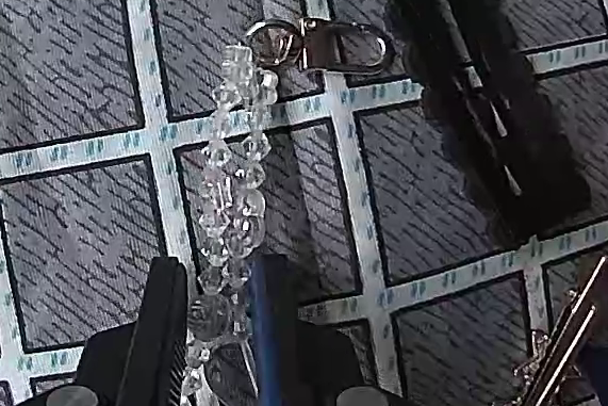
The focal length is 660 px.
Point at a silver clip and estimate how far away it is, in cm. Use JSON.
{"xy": [310, 45], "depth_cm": 14.0}
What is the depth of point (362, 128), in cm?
13.8
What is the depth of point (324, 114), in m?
0.138
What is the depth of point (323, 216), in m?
0.136
